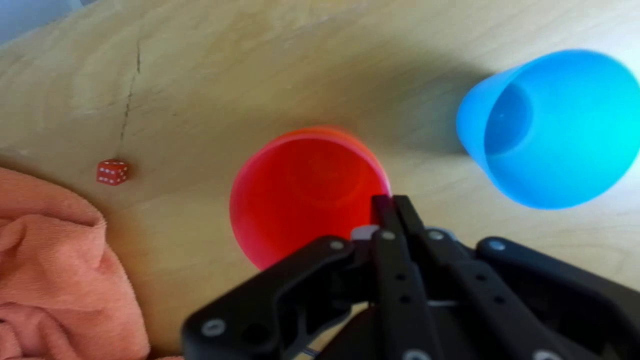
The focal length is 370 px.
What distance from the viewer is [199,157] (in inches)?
11.06

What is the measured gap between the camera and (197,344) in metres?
0.08

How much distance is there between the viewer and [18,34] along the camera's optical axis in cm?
26.7

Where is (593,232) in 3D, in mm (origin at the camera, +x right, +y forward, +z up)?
(202, 274, -38)

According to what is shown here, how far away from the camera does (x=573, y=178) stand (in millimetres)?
202

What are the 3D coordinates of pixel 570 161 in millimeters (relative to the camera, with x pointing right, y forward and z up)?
(144, 213, 11)

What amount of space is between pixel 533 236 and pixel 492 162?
0.07m

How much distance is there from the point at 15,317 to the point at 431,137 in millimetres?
342

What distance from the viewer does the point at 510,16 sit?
242mm

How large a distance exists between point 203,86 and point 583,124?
0.24m

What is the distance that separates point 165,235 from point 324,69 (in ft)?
0.60

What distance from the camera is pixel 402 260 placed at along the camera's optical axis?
0.345ft

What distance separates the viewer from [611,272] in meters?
0.28

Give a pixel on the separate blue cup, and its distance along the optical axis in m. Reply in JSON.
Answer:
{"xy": [565, 130], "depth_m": 0.226}

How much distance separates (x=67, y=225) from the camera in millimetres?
268

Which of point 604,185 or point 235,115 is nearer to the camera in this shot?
point 604,185

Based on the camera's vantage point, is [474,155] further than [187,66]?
No

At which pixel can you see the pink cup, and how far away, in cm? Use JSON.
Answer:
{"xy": [305, 200], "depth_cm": 25.7}
